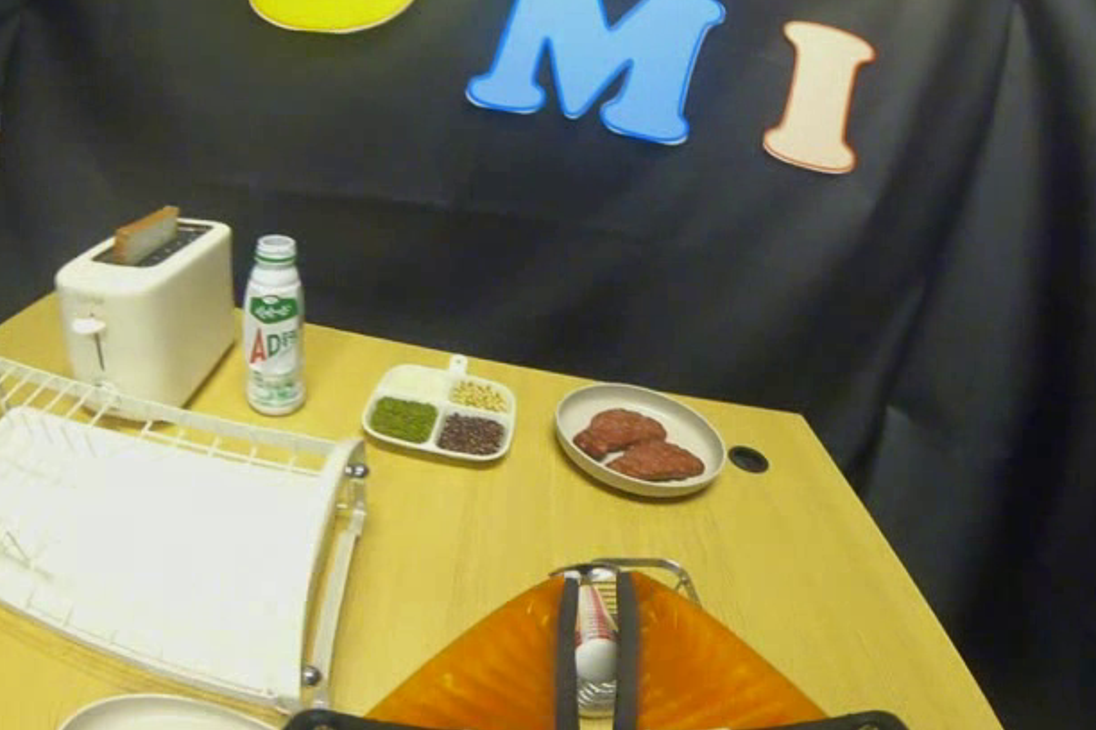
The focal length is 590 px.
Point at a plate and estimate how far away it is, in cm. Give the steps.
Location: (692, 433)
Edge pixels: (556, 414), (719, 468)
Span in the image = √((719 − 556)² + (468 − 414)²) = 172 px
Physical span ≈ 19.6 cm
Depth = focal length × physical span / span in the image = 590 × 19.6 / 172 = 67.2 cm
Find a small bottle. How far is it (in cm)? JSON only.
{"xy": [271, 290], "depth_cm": 46.1}
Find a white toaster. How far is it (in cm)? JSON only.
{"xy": [151, 305], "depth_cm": 39.2}
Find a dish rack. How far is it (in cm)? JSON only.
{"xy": [151, 523], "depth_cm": 33.2}
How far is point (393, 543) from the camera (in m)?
0.43
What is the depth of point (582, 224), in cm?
88.2
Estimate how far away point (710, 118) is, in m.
0.84
